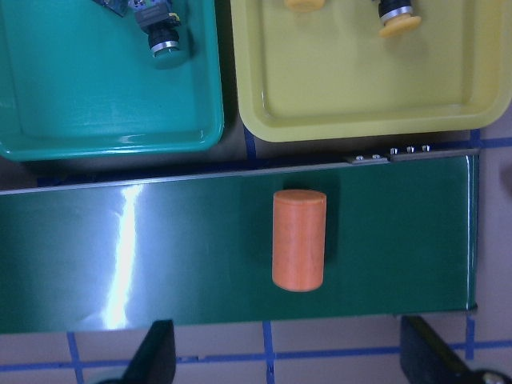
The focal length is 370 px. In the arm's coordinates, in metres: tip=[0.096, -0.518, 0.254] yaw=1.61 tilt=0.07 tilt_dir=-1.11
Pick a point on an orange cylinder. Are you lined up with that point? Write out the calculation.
Orange cylinder: pixel (299, 208)
Spot straight below the gripper: (284, 236)
Gap right in the image ≈ 0.013 m
Gap up in the image ≈ 0.026 m
Image right, in the arm's axes = (cos(yaw), sin(yaw)) = (cos(1.61), sin(1.61)) = (-0.039, 0.999)
Image up, in the arm's axes = (-sin(yaw), cos(yaw)) = (-0.999, -0.039)
Move = gap right × image right + gap up × image up = 0.013 × (-0.039, 0.999) + 0.026 × (-0.999, -0.039) = (-0.026, 0.012) m
Goal = tip + move = (0.096, -0.518) + (-0.026, 0.012) = (0.070, -0.506) m
Length of the move = √((-0.026)² + 0.012²) = 0.029 m
Lined up (within 0.02 m)? 0.029 ≥ 0.02, so no
